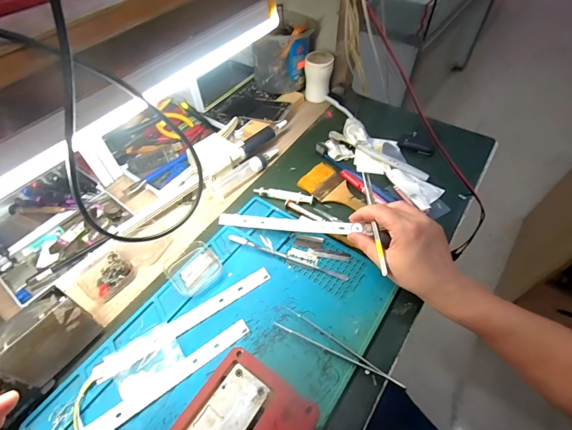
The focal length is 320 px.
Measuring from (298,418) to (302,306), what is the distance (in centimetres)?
13.4

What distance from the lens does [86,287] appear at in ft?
1.370

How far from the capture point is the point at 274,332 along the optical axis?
37.7 cm

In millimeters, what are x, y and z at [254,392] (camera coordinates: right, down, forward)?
(-28, 158, 286)

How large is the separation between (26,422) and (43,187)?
34.9cm

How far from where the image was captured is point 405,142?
1.860 feet

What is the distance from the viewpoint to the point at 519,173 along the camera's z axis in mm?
1683

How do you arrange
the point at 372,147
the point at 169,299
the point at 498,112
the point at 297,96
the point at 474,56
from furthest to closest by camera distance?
the point at 474,56 > the point at 498,112 > the point at 297,96 > the point at 372,147 > the point at 169,299

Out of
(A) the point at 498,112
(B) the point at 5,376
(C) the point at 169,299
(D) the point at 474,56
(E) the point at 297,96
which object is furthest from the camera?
(D) the point at 474,56

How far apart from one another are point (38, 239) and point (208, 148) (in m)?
0.278

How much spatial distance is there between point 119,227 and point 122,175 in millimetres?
126

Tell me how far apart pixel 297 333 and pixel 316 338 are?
23 mm

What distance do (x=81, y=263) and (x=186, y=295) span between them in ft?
0.529

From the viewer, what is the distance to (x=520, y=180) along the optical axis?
1.702m

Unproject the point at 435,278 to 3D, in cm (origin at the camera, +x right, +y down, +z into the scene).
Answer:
(16.1, 6.9, 34.5)

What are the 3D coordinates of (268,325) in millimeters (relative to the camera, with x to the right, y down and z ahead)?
(-21, 132, 382)

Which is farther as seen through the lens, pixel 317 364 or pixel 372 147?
pixel 372 147

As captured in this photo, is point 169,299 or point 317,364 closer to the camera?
point 317,364

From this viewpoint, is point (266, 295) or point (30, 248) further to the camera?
point (30, 248)

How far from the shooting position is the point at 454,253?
609 millimetres

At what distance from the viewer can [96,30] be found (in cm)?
22.3

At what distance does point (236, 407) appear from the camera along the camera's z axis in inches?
10.99

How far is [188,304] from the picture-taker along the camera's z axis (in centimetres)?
39.9
